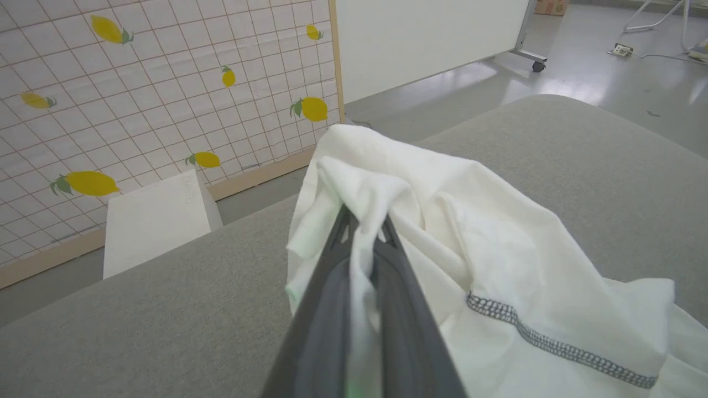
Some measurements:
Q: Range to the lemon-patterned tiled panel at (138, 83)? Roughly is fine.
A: 22 inches.
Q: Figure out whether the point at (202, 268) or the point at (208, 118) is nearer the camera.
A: The point at (202, 268).
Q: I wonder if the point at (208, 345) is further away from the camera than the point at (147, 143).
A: No.
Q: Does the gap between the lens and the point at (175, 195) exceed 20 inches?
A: Yes.
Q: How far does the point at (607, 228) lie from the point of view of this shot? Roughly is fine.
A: 11 inches.
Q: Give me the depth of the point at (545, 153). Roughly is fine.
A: 15 inches.
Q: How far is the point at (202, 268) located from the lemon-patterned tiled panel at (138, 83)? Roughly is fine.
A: 20 inches.
